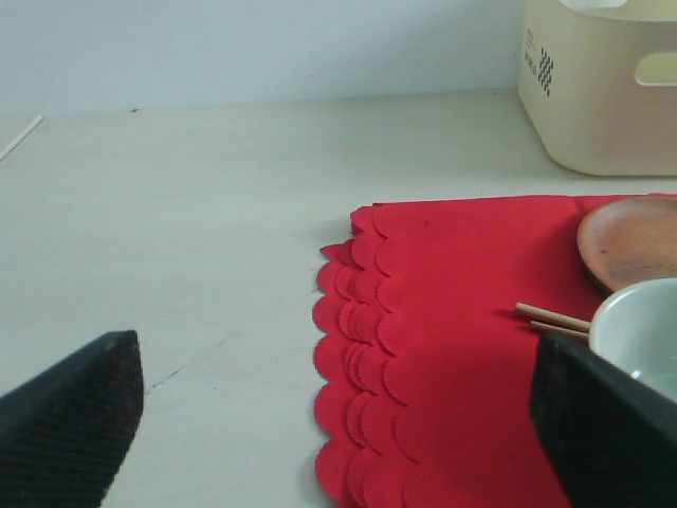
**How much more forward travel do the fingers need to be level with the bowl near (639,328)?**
12.9cm.

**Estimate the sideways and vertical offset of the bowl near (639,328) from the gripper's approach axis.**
Right by 15.0cm, then down by 6.7cm.

